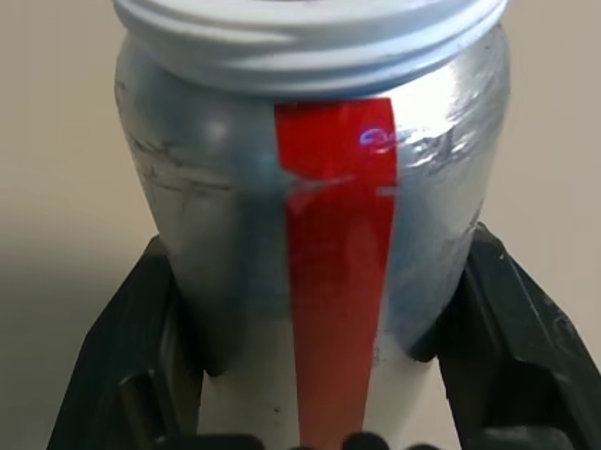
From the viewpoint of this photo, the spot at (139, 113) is 2.6 inches away.
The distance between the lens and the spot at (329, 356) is 3.3 inches.
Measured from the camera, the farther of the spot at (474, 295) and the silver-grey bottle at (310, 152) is the spot at (474, 295).
